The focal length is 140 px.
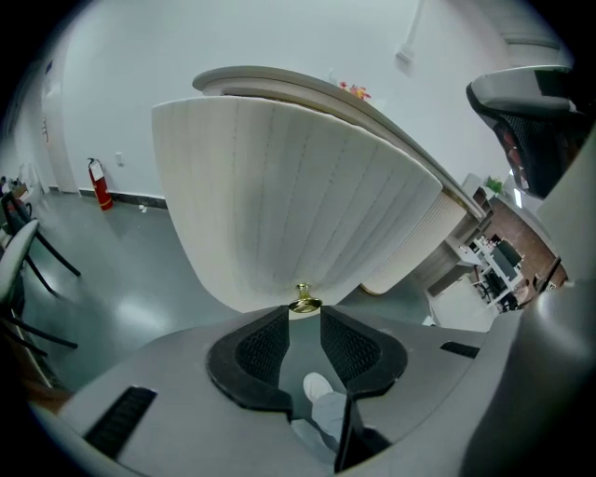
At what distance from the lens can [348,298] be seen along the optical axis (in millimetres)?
787

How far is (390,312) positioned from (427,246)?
49.6cm

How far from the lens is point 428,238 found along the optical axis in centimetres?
51.6

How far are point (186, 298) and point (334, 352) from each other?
0.732m

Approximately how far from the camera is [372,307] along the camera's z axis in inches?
30.15

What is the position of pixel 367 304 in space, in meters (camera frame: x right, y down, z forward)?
(0.400, 0.407, 0.780)

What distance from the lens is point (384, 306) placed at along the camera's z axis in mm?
787

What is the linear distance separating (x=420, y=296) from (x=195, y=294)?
1.545 meters

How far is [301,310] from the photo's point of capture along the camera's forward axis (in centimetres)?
9.9

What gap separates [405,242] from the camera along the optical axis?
1.979 ft

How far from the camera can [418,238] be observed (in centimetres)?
54.5

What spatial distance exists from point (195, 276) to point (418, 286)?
165.2 cm

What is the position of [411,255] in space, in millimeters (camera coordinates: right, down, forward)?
(542, 87, 601)

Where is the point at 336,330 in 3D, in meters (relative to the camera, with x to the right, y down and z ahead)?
(0.021, 0.058, 0.078)

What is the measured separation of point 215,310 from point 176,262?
0.363 meters

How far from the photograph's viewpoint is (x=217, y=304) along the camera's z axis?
547mm

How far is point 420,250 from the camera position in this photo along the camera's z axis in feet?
1.849
